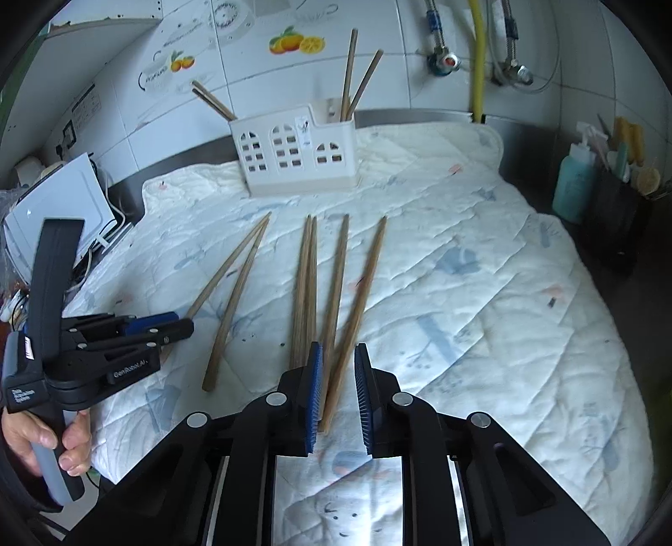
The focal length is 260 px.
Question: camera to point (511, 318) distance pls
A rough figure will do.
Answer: 16 centimeters

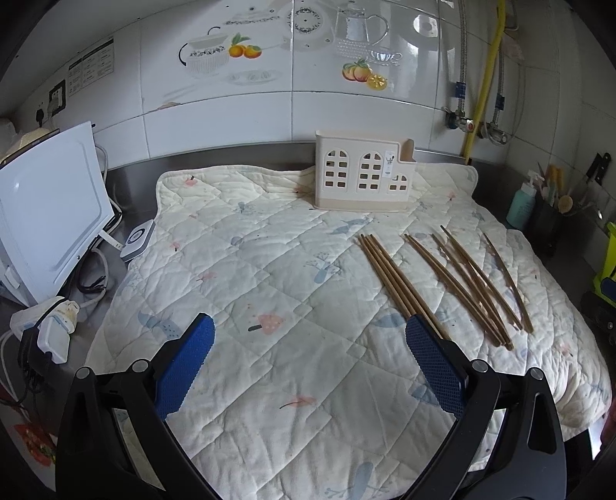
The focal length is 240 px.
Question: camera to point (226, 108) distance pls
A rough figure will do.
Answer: 40 centimeters

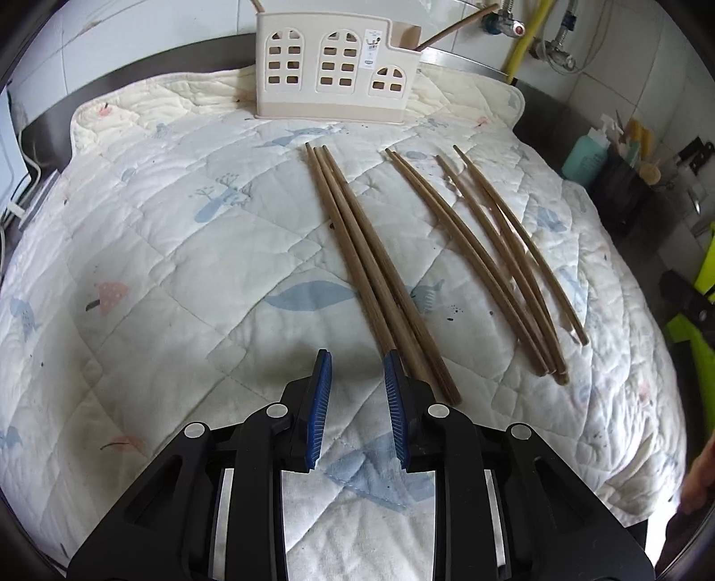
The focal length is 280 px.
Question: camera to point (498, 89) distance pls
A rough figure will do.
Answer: 33 centimeters

